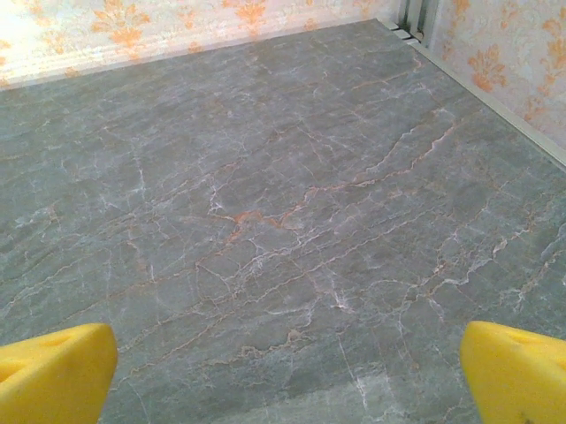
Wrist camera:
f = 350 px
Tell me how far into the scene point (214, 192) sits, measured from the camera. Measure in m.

About 0.234 m

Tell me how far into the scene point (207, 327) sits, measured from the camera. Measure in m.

About 0.171 m

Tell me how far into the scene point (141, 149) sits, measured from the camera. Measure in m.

About 0.273 m

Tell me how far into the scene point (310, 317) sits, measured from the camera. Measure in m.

About 0.170 m

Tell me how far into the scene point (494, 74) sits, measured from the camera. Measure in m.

About 0.356 m

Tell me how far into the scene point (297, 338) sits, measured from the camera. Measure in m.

About 0.163 m

